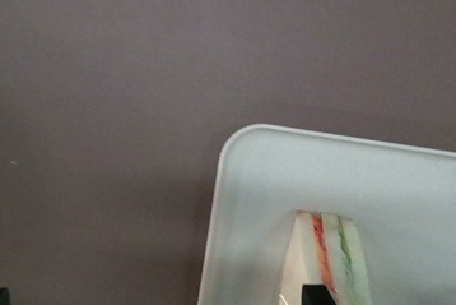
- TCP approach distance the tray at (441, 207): 21.4 centimetres
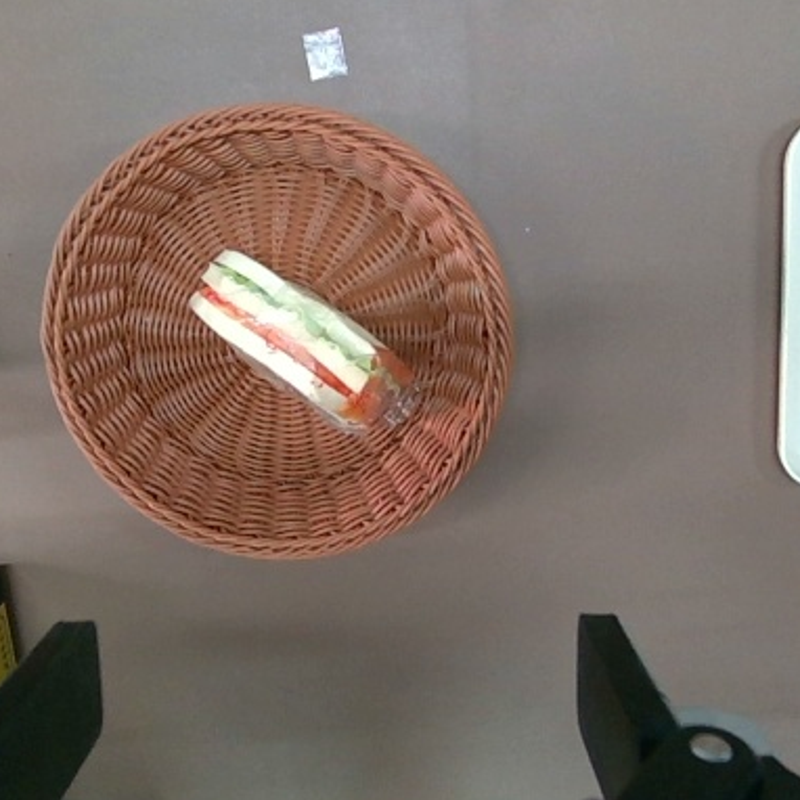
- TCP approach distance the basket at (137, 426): 38.1 centimetres
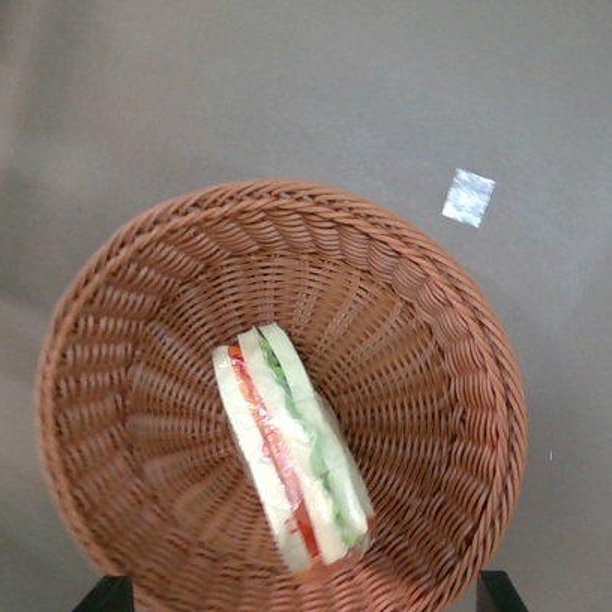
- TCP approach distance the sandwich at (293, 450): 13.7 centimetres
